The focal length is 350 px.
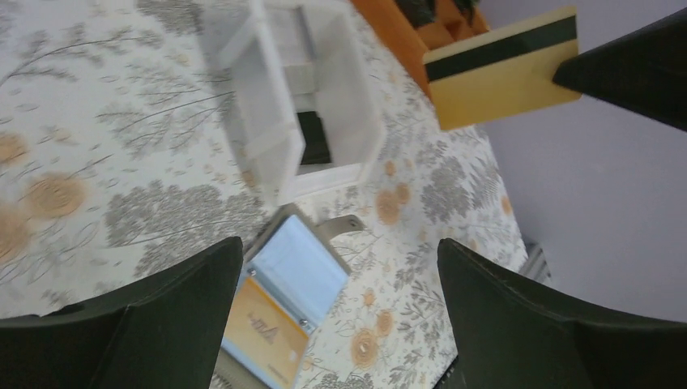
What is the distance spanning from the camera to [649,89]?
0.619 ft

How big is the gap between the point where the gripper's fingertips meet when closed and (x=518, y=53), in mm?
161

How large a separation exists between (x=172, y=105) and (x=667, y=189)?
774mm

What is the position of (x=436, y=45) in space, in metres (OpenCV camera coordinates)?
(0.149, -0.250, 0.569)

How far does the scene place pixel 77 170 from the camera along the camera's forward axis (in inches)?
9.42

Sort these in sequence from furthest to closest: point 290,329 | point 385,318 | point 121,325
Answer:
point 385,318
point 290,329
point 121,325

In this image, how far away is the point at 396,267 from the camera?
1.452 ft

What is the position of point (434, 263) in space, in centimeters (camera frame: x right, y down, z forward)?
(12.8, 9.4, 49.8)

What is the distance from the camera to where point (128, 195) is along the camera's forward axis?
0.26 metres

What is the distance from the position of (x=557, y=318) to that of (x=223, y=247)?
0.343ft

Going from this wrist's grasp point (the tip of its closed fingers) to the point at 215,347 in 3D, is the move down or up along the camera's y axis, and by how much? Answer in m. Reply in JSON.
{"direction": "down", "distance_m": 0.032}

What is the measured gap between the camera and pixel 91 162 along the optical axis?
0.807 ft

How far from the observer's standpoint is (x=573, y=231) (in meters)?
0.72

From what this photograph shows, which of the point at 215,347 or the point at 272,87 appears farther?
the point at 272,87

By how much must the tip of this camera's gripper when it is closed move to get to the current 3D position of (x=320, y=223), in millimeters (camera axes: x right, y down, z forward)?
(-24, 8, 224)

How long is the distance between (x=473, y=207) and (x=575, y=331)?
0.58m

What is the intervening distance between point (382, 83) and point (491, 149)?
33.0 cm

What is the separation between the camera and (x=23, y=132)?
0.735 feet

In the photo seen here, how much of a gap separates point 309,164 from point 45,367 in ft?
1.07

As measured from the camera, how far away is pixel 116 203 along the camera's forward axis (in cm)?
25.1

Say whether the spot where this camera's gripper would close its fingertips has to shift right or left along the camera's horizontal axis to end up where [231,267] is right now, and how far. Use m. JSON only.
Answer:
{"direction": "left", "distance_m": 0.042}

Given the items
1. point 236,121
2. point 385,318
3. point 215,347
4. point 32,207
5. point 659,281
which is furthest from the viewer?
point 659,281

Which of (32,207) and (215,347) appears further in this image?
(32,207)

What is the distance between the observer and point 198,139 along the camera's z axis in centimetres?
30.2

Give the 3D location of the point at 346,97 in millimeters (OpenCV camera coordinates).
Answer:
(1, -106, 369)

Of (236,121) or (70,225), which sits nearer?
(70,225)

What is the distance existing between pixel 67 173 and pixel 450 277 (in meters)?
0.26
